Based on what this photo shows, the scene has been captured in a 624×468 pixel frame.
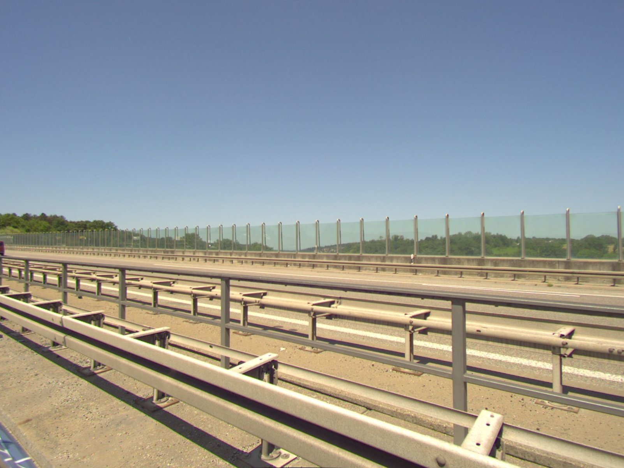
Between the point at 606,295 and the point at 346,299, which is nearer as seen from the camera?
the point at 346,299

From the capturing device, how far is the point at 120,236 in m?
51.3

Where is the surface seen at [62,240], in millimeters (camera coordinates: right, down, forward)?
(-42728, 1092, 65126)

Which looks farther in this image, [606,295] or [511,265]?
[511,265]

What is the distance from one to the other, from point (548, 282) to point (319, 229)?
1527 centimetres

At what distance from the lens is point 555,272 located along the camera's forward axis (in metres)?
18.8

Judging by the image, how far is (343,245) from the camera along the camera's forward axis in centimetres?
2860

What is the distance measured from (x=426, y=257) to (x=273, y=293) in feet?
45.0

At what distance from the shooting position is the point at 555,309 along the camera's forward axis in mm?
10735

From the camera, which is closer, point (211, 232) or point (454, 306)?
point (454, 306)

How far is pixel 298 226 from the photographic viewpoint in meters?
30.9

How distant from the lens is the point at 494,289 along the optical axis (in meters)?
16.9

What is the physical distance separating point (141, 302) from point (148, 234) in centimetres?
3965

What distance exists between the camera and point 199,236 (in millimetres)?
40055

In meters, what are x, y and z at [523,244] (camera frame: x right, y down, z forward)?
(11.11, 0.54, 20.85)

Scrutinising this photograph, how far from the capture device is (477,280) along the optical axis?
21078mm

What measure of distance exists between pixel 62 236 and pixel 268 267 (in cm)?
5163

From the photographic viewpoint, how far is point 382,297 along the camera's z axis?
12779 millimetres

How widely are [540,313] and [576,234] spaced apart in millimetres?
12462

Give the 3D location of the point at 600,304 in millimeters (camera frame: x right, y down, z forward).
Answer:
(8559, 2029, 11857)

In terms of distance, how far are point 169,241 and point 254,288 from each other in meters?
32.3

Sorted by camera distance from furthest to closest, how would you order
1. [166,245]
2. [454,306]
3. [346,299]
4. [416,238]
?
[166,245]
[416,238]
[346,299]
[454,306]

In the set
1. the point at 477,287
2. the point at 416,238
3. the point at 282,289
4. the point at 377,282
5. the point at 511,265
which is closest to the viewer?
the point at 282,289
